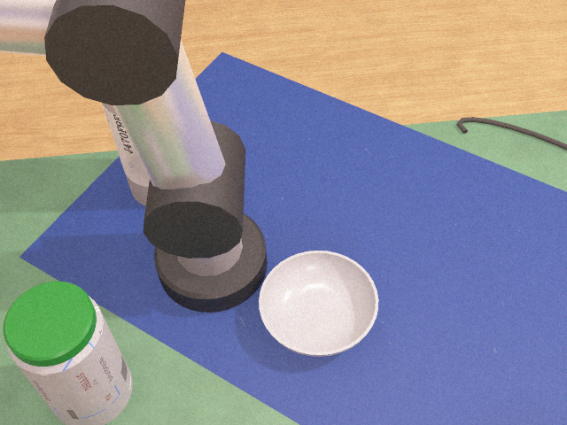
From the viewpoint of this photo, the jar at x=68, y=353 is 58 centimeters away.
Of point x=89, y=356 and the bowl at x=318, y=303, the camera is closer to point x=89, y=356.
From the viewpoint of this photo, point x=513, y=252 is 79 centimeters away.
